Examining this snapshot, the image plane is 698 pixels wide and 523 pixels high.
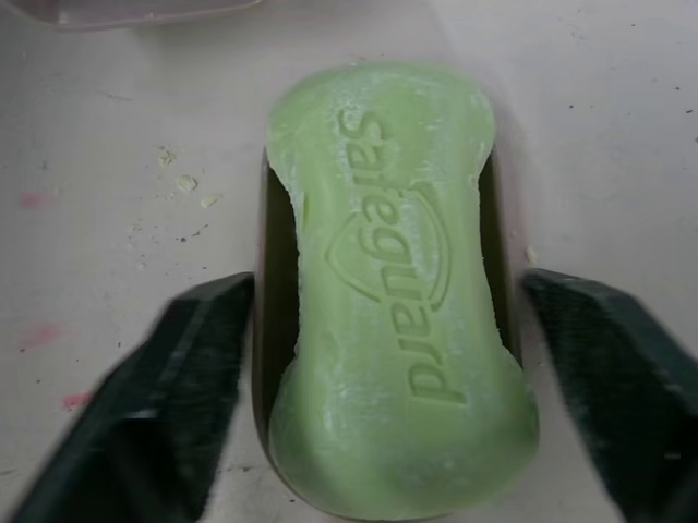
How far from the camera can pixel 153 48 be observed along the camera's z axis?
0.421 feet

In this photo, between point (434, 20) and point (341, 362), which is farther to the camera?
point (434, 20)

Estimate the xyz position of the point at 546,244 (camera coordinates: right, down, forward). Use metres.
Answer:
(0.050, -0.004, 0.109)

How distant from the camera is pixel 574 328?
3.16 inches

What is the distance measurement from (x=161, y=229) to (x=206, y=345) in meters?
0.055

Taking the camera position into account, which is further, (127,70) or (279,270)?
(127,70)

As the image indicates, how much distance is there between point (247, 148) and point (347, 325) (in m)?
0.067

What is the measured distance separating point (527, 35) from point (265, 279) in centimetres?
10.8

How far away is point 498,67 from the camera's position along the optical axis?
0.411ft

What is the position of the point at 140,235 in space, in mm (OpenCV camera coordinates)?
(-57, -7, 115)

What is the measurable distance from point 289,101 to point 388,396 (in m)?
0.066

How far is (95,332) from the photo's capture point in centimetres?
10.8

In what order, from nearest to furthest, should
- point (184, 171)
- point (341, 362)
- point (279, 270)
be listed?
1. point (341, 362)
2. point (279, 270)
3. point (184, 171)

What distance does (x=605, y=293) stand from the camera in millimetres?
74

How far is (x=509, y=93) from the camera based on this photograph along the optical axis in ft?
0.402

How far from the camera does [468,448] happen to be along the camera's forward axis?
0.071m

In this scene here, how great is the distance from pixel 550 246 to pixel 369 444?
70mm

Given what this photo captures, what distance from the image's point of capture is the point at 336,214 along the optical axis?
0.083m

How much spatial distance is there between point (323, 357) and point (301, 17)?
10.6cm

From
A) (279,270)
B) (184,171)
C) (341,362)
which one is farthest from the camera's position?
(184,171)

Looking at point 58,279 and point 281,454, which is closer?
point 281,454

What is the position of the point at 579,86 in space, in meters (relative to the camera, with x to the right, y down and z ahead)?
(0.067, -0.051, 0.123)

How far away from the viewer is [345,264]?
0.080m
